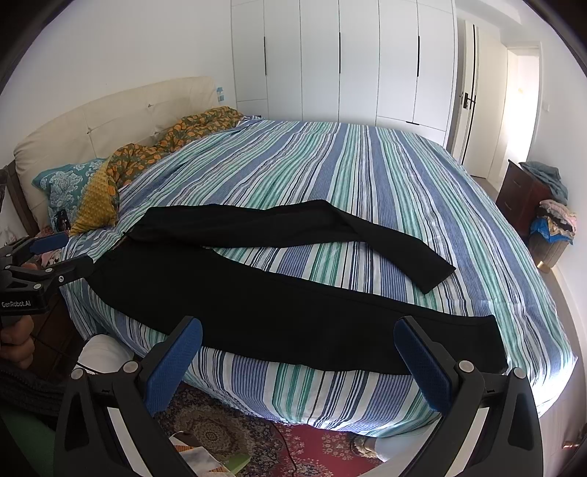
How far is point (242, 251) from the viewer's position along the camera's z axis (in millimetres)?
483

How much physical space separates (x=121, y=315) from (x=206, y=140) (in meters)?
1.006

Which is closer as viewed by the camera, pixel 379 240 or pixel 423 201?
pixel 379 240

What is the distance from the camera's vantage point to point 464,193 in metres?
0.686

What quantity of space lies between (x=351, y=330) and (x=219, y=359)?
0.200 m

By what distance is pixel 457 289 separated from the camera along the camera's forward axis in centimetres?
37.7

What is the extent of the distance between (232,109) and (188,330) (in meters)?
1.884

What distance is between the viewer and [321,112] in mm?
2009

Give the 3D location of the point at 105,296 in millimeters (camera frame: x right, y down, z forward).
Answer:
(-423, 100, 360)

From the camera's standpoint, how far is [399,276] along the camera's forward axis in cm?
41.7

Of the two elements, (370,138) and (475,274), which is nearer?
(475,274)

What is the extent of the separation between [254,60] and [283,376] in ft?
8.731

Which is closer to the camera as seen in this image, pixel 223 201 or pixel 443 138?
pixel 223 201

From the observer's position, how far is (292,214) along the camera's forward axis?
1.835 ft

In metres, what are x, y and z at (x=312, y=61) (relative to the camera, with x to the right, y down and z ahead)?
(0.154, -1.879, 1.657)

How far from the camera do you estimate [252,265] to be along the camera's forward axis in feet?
1.486

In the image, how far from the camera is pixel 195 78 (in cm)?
123.4

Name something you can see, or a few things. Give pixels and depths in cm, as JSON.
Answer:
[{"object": "patterned rug", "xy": [228, 433], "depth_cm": 53.2}, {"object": "orange patterned blanket", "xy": [154, 158], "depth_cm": 82.1}]
